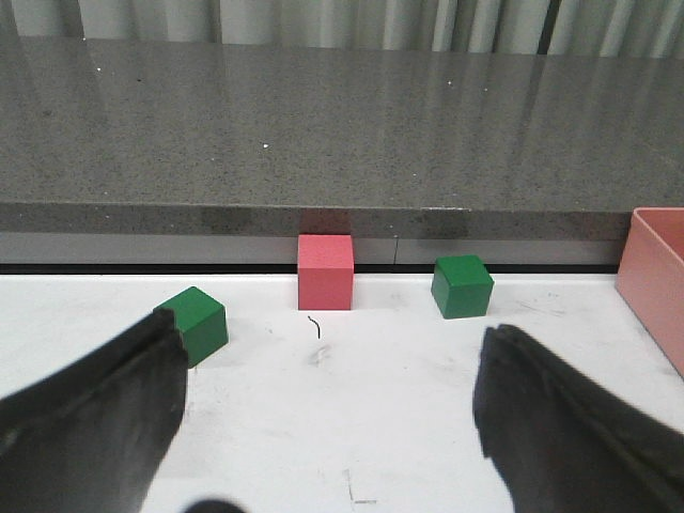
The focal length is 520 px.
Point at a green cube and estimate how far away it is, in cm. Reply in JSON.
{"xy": [462, 280], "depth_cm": 55.3}
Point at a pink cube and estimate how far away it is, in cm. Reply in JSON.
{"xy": [326, 255], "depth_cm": 55.9}
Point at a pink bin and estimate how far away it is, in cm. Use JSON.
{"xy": [649, 283], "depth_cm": 55.8}
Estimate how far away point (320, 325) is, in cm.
55.8
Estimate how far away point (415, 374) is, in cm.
50.9
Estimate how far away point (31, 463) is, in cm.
6.7
